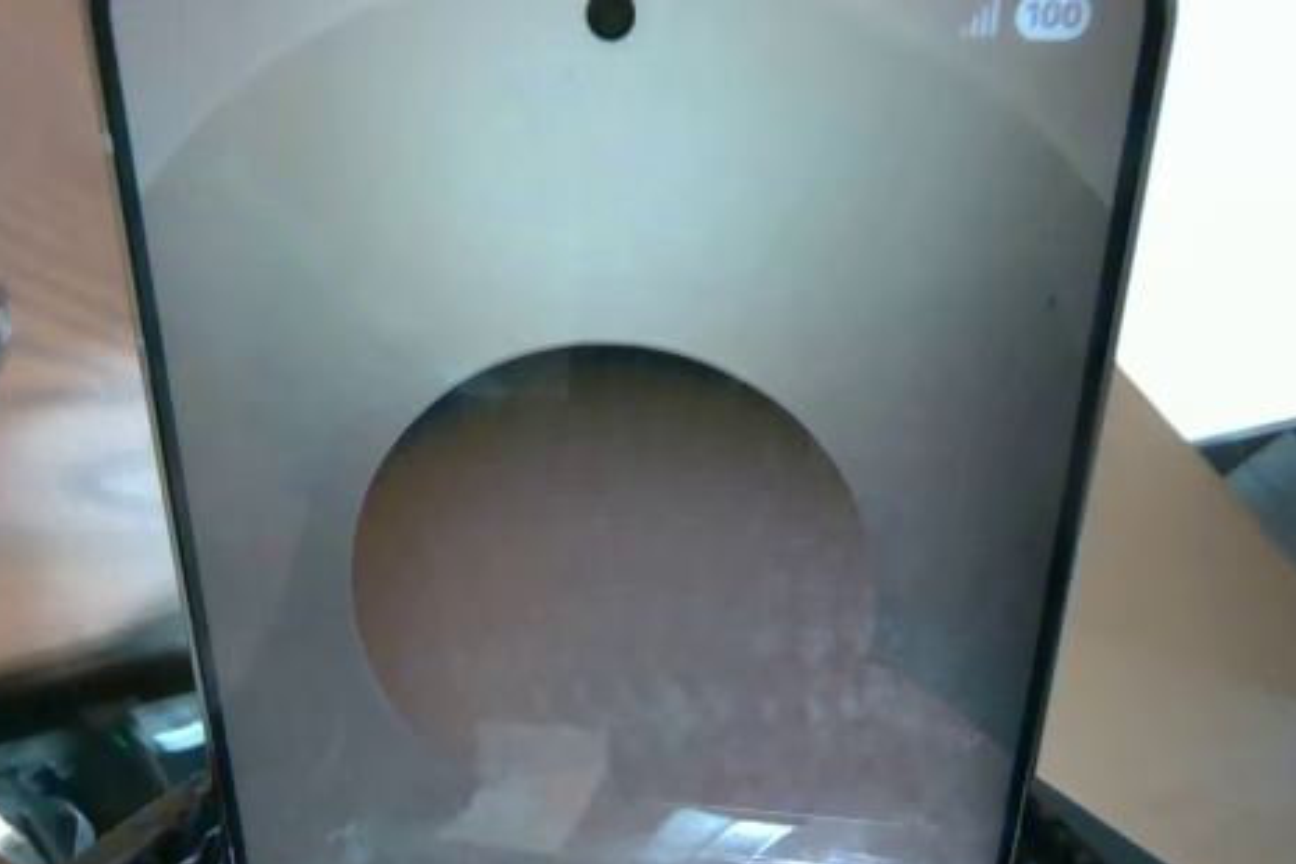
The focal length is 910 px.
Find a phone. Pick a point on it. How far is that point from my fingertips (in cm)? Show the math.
Where the fingertips would meet: at (633, 823), depth ≈ 9.5 cm
Phone: at (631, 277), depth ≈ 7.0 cm
Ahead = object depth − fingertip depth = 7.0 − 9.5 = -2.5 cm
Right of the fingertips ≈ 0.0 cm
Down from the fingertips ≈ -5.1 cm
Straight-line distance = √(ahead² + right² + down²) = √((-2.5)² + 0.0² + (-5.1)²) = 5.7 cm
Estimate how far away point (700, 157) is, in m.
0.07
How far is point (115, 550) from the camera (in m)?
0.40
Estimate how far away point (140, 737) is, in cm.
48.9
